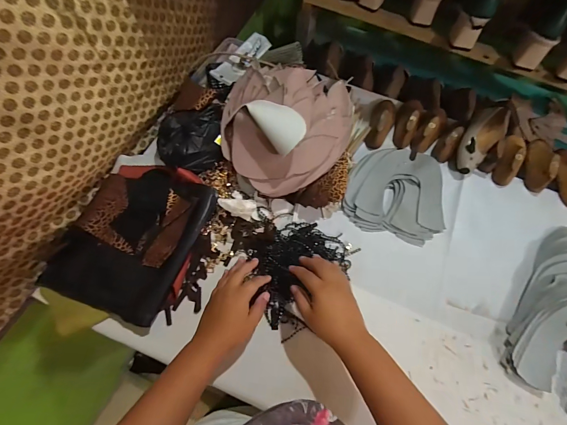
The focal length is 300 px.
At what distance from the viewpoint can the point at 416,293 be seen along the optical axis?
0.52 metres

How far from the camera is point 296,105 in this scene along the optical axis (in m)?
0.51

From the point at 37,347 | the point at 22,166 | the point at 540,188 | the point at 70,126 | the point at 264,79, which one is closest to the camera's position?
the point at 22,166

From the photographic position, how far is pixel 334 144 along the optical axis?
1.720 ft

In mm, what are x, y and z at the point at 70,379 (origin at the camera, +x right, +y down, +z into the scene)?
(-589, 462, 835)

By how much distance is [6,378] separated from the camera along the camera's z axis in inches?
24.70

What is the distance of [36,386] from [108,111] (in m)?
0.69

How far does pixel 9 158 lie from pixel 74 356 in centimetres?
68.3

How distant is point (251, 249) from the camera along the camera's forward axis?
52.7 cm

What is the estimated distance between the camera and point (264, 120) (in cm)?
47.6

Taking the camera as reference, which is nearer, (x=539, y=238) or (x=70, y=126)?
(x=70, y=126)

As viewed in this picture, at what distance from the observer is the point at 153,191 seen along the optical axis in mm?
551

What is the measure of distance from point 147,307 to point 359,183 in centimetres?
43.0

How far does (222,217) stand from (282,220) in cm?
11.0

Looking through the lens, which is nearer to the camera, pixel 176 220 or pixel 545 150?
pixel 176 220

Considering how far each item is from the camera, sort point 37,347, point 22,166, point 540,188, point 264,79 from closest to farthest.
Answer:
1. point 22,166
2. point 264,79
3. point 540,188
4. point 37,347

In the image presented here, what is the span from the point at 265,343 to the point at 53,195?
1.348 ft

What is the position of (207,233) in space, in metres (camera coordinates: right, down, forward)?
(-0.133, 0.036, 0.529)

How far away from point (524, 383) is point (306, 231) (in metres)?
0.40

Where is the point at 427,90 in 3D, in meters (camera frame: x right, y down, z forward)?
(0.380, -0.322, 0.796)

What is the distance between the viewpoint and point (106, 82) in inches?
18.85

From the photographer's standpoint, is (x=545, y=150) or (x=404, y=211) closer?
(x=404, y=211)

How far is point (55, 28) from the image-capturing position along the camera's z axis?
1.223ft
